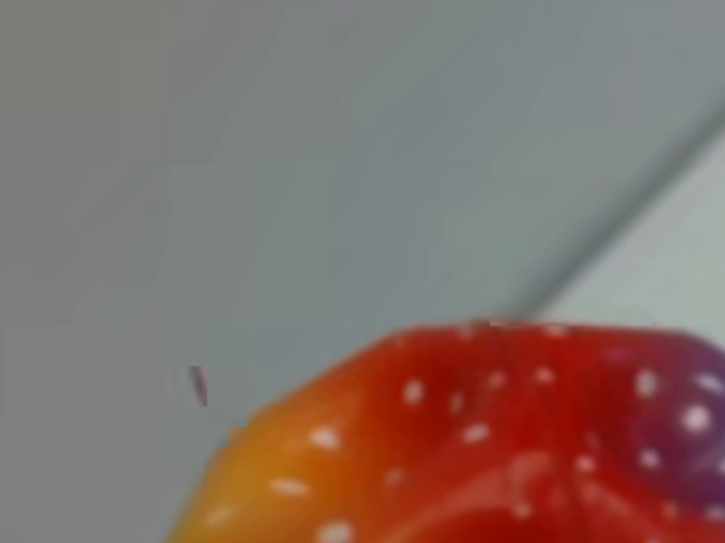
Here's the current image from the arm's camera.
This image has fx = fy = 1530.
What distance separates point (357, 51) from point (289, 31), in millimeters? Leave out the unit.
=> 25
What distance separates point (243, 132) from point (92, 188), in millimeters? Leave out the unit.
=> 42
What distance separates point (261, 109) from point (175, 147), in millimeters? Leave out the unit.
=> 26
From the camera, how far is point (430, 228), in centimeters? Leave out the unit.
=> 41.3
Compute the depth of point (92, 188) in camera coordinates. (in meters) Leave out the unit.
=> 0.323
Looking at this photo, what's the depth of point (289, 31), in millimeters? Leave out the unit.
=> 351
